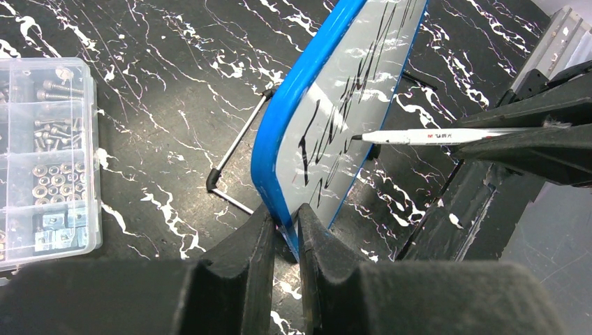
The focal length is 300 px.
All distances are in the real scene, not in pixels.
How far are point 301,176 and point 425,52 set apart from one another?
45.8 centimetres

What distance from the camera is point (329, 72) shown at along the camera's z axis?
0.292 ft

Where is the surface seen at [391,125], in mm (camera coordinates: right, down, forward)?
(146, -64, 432)

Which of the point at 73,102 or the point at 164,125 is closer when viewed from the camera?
the point at 73,102

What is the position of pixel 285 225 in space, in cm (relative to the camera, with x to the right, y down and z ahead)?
(-0.2, 2.3, 12.5)

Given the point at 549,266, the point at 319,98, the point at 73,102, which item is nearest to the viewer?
the point at 319,98

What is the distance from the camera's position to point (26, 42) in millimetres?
344

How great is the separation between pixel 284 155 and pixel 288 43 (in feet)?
1.25

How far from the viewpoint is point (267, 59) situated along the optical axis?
41.1 cm

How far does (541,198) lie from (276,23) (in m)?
0.49

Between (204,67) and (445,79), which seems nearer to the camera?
(204,67)

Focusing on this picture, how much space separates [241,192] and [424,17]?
41.6 centimetres

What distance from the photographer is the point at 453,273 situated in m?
0.03

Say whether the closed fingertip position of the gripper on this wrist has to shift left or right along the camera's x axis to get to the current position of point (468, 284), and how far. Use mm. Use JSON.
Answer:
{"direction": "right", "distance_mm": 21}

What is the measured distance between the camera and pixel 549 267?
0.44m

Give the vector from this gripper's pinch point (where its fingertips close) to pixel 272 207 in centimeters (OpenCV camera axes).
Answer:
(-0.4, -0.5, -4.1)

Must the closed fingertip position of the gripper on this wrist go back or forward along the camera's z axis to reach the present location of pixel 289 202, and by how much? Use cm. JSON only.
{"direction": "back", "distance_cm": 3.1}

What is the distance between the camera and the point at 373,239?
38.7cm

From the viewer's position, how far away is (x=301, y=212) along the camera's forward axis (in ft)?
0.41

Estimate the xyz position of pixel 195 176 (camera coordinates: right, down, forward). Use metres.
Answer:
(-0.111, 0.006, 0.353)

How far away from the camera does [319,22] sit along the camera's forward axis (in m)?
0.45

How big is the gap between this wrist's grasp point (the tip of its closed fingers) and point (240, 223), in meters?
0.22

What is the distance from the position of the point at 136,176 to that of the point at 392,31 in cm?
30.4

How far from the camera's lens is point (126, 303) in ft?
0.10

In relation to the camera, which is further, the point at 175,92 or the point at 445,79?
the point at 445,79

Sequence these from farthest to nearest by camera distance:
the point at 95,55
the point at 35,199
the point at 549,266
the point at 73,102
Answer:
the point at 549,266 > the point at 95,55 > the point at 73,102 > the point at 35,199

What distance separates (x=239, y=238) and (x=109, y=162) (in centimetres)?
30.6
